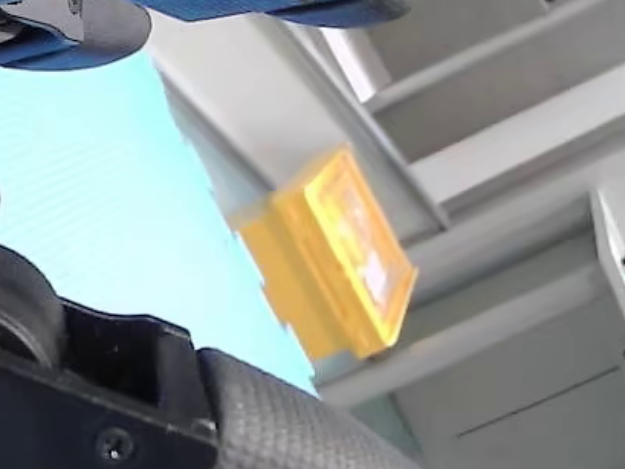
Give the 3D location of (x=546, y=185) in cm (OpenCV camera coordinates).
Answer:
(54.3, -11.5, 234.5)

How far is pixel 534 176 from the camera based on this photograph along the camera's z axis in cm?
261.5

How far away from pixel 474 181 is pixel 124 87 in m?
2.20

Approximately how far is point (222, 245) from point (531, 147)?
2167 mm

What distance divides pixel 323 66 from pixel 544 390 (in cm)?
93.8

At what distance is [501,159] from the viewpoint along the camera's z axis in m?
2.62

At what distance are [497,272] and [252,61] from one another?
2.525 ft

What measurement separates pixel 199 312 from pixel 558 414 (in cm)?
204.9

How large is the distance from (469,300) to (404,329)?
6.76 inches

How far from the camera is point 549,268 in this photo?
2.32m

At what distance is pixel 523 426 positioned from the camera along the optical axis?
2414mm

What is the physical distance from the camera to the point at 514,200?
92.92 inches

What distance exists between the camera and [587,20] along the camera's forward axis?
2521 mm

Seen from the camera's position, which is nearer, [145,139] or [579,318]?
[145,139]

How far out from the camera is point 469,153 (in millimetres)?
2630

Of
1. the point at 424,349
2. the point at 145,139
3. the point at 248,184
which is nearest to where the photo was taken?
the point at 145,139

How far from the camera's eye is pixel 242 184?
2.29 meters

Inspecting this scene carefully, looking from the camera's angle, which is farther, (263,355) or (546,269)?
(546,269)

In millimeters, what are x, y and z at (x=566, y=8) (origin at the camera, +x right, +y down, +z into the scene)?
(613, -543, 2357)

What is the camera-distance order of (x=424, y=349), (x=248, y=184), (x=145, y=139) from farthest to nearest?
(x=248, y=184), (x=424, y=349), (x=145, y=139)

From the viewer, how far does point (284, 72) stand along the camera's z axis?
6.767 feet

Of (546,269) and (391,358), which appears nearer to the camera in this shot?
(391,358)

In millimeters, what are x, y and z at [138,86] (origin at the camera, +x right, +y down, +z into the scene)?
(-88, -76, 519)
